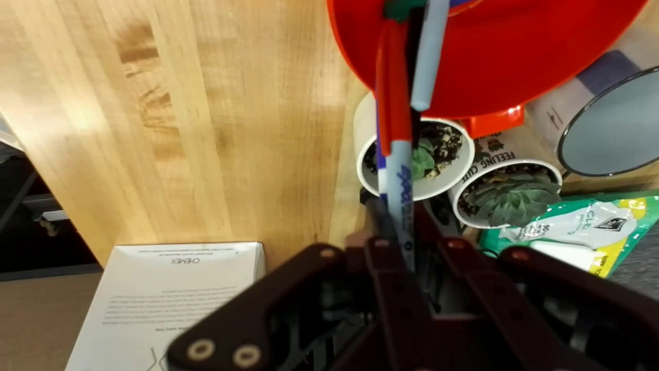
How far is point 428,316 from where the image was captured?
0.282 feet

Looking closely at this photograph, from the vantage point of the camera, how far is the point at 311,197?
368 mm

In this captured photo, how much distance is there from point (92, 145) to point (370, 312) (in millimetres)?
297

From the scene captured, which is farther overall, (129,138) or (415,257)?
(129,138)

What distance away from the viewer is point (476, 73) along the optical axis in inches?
8.51

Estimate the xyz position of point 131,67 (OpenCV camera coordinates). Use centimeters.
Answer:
(-13.8, -8.2, 26.2)

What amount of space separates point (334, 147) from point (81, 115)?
198 millimetres

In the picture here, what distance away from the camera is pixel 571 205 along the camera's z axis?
1.177ft

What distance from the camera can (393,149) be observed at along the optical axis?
0.475 feet

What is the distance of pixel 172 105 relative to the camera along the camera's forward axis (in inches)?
11.23

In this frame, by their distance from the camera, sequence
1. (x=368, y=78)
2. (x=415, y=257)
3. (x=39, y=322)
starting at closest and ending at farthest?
(x=415, y=257), (x=368, y=78), (x=39, y=322)

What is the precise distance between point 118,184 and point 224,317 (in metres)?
0.305

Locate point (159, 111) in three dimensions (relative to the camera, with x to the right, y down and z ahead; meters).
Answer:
(-0.131, -0.057, 0.289)

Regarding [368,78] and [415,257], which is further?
[368,78]

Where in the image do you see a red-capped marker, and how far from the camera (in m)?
(399, 170), 0.144 m

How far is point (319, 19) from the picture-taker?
0.243 metres

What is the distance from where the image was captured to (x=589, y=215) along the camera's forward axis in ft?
1.195

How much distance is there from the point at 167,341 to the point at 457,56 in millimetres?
332
